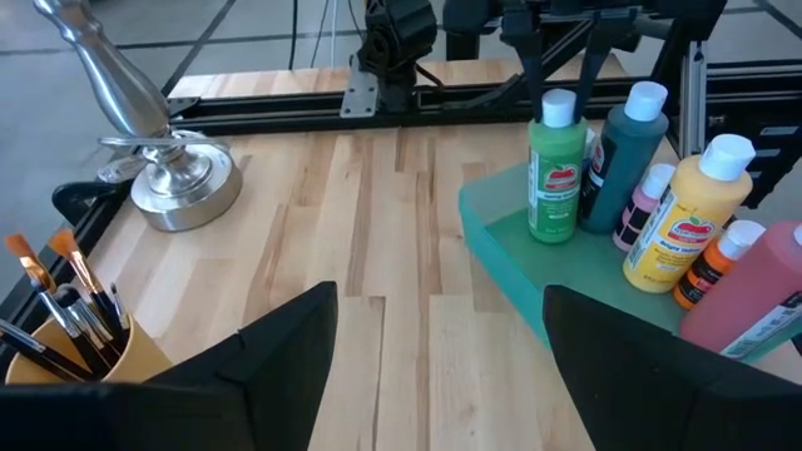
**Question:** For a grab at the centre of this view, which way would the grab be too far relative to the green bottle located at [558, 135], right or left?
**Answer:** Left

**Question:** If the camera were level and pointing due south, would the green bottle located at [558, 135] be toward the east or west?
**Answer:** West

